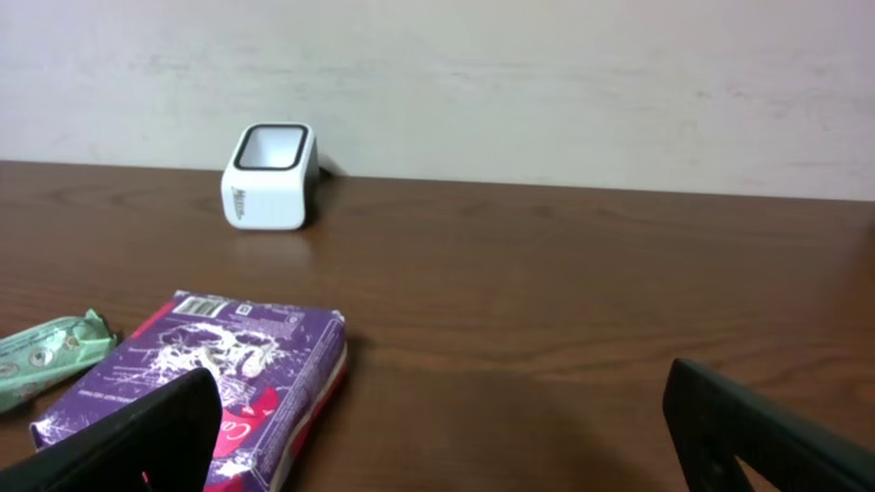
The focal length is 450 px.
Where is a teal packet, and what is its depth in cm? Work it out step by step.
Position in the image: (47, 353)
Edge pixels: (34, 327), (61, 380)
Size in the image = sqrt((61 - 34)^2 + (380 - 327)^2) = 59 px
True size ≈ 4.1 cm
Depth = focal length * true size / size in the image = 450 * 4.1 / 59 = 31.3 cm
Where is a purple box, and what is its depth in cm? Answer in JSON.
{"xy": [268, 347], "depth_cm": 25.3}
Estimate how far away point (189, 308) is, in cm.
28.5
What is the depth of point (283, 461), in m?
0.217
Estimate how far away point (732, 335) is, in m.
0.349
